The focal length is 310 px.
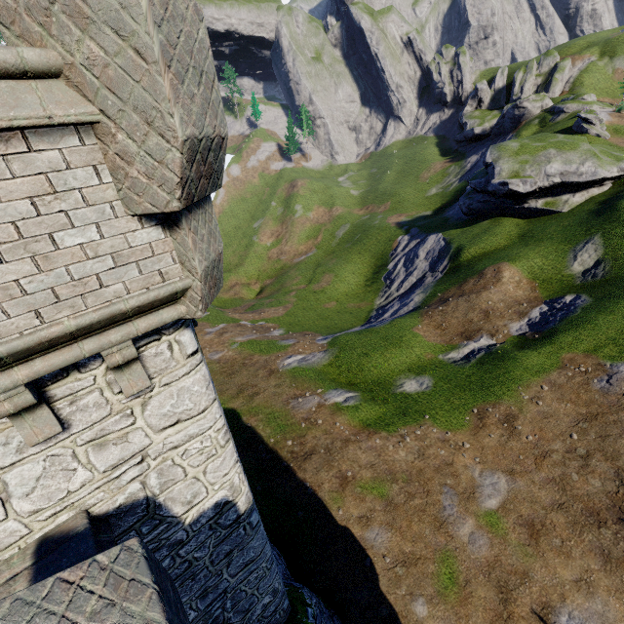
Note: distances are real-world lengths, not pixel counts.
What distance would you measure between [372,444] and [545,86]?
67571mm

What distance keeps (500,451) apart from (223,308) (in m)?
39.2

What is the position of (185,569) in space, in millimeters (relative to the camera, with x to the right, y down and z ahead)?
(-2422, 4946, 5984)

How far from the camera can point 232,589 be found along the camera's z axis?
7.24 meters

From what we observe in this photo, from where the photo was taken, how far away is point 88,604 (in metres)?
2.79

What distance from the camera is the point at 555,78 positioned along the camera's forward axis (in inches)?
2026

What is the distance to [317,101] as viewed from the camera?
252ft

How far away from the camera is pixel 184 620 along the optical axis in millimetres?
3404

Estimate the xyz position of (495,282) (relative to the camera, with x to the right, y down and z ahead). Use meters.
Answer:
(16.57, -2.68, 28.12)

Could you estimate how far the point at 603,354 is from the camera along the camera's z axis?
61.5ft

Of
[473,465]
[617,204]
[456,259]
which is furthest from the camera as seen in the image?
[456,259]

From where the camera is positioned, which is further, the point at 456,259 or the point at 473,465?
the point at 456,259

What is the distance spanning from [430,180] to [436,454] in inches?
2209

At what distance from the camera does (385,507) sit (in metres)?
14.9

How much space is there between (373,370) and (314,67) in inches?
3334

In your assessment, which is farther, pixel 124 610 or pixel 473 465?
pixel 473 465

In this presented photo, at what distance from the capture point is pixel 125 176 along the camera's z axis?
2.88m

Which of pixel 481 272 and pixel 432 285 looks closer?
pixel 481 272

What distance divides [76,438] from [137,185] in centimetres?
321

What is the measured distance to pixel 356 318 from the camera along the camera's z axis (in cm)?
3819

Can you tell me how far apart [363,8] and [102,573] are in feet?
342

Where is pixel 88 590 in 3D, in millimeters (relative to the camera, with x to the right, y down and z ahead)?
(-2065, 2569, 2879)

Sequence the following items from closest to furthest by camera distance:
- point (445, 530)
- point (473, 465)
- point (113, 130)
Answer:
point (113, 130), point (445, 530), point (473, 465)
